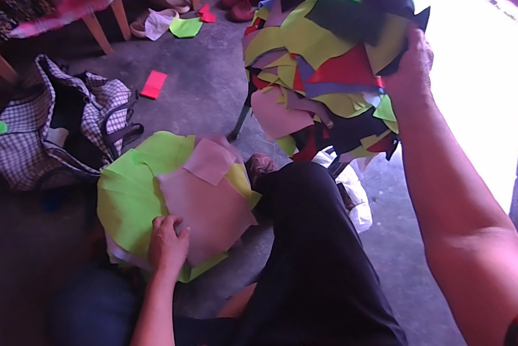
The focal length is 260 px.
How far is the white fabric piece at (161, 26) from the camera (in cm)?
107.1
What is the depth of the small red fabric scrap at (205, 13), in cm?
114.9
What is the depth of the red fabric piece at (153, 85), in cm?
98.2
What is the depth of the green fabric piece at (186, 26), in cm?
110.6
